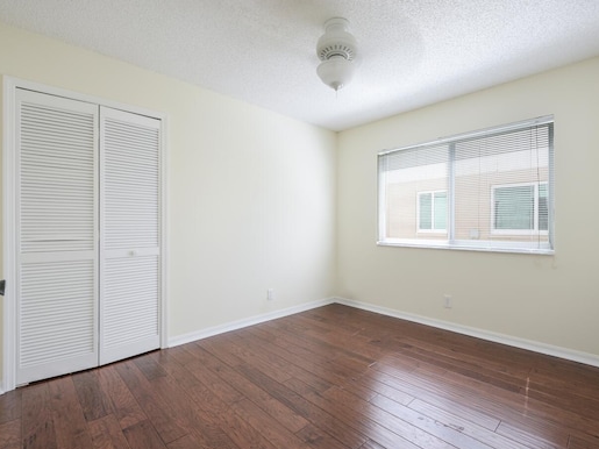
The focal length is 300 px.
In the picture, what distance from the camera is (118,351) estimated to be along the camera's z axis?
8.84ft

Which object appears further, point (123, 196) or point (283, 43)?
point (123, 196)

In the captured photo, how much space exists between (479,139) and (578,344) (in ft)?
6.81

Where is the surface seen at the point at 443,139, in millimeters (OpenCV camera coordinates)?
(1621, -953, 3274)

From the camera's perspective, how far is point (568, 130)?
2.41 metres

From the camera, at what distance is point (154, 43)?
96.8 inches

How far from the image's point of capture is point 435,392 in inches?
79.1

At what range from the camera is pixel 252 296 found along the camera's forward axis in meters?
3.59

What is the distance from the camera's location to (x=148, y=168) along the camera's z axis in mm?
2884

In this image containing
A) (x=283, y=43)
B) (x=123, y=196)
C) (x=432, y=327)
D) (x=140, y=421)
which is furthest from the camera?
(x=432, y=327)

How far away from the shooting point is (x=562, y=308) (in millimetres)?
2411

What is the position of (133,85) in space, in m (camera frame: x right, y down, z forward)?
(-1.44, -1.22, 2.82)

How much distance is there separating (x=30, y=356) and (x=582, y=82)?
15.7 ft

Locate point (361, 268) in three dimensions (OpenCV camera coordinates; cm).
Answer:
(88, 61, 416)

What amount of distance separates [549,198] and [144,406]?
356cm

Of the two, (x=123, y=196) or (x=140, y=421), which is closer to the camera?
(x=140, y=421)

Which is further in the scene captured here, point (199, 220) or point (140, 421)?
point (199, 220)

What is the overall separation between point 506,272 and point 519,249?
25 centimetres

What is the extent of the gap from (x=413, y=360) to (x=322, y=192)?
2544 mm

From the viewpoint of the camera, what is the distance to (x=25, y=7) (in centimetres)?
214

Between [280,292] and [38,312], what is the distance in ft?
7.36

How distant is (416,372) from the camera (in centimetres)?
229

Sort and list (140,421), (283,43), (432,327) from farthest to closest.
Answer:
(432,327) > (283,43) > (140,421)
